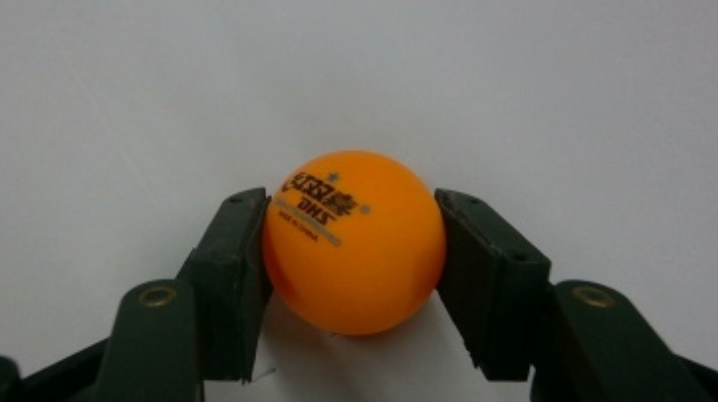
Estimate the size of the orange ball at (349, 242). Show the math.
Actual span ≈ 3.1 cm
Edge pixels: (262, 242), (445, 242)
Apparent span = 445 - 262 = 183 px
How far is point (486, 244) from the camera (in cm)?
7.1
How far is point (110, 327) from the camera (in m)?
0.103
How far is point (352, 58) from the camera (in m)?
0.139
